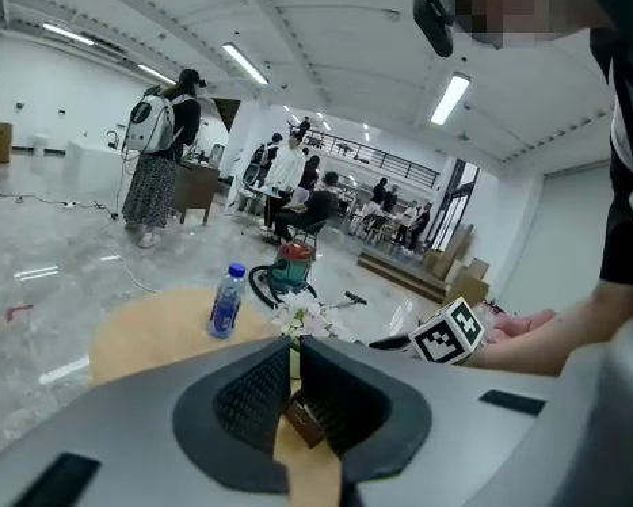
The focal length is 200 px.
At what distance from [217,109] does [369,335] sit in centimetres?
650.5

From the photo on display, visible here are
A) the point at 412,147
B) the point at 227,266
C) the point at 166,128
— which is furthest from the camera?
the point at 412,147

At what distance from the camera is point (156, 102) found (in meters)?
0.944

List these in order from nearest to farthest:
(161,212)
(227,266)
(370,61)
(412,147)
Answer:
(161,212), (227,266), (370,61), (412,147)

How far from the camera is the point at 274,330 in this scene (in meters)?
0.620

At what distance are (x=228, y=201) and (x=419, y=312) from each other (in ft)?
13.908

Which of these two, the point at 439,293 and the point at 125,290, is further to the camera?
the point at 439,293

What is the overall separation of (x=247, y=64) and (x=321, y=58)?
1.200 metres

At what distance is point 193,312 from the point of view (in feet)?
1.732

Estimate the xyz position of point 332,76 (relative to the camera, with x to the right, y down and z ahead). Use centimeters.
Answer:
(34.9, -290.5, 271.0)

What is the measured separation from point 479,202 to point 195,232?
518.1 cm

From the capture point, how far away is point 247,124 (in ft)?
14.516

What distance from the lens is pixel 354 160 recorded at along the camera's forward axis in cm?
489.0

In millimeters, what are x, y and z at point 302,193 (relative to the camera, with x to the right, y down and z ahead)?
(-259, -1206, 3971)

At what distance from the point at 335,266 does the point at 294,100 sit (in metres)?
3.730

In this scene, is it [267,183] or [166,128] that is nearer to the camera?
[166,128]

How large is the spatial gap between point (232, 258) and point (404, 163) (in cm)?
478.3

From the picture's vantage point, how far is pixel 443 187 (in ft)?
15.644

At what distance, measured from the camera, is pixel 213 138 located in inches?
191.90

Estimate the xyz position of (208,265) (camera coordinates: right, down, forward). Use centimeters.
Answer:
(-94.8, 11.3, 165.1)

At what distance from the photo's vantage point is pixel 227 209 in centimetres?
366.3

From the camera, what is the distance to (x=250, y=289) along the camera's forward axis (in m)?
1.594

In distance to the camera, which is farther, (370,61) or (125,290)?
(370,61)
